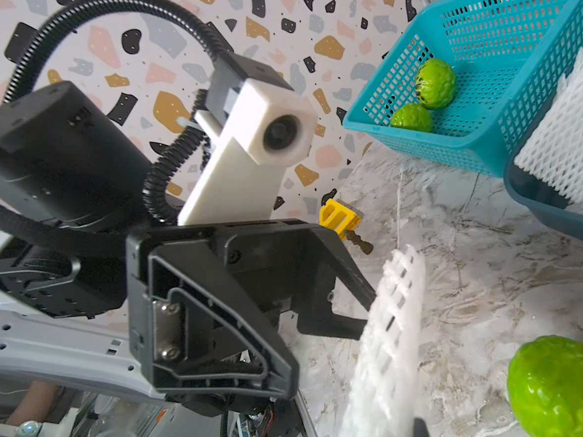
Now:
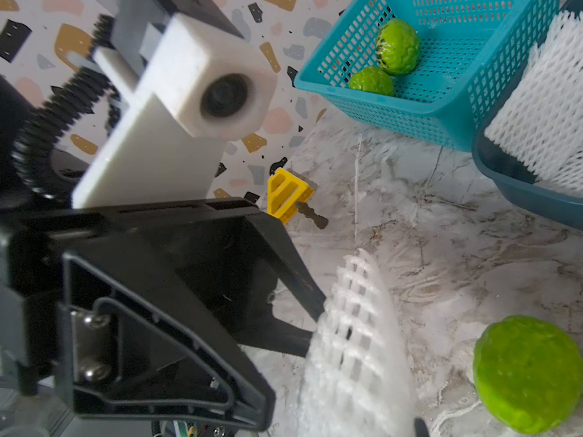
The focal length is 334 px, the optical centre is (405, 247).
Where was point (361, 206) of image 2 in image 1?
[403, 232]
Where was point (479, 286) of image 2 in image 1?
[516, 307]
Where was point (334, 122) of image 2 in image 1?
[379, 154]
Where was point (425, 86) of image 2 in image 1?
[462, 117]
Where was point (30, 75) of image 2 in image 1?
[135, 134]
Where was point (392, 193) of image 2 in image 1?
[432, 219]
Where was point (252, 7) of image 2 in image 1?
[307, 60]
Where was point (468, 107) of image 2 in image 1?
[500, 137]
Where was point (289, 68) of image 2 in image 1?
[338, 109]
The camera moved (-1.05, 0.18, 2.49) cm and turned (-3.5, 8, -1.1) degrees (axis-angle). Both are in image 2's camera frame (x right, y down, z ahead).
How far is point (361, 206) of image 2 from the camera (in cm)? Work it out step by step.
Same point in image 1: (403, 232)
Lens distortion: small
With the camera's turn undone = (403, 232) rotated by (3.5, -8, 1.1) degrees = (356, 211)
Parallax in x = 356 - 361 = -5 px, too small to triangulate
Estimated depth ≈ 47.7 cm
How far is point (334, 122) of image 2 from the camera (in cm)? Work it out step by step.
Same point in image 1: (379, 154)
Lens distortion: small, but non-square pixels can throw off triangulation
Estimated depth ≈ 62.6 cm
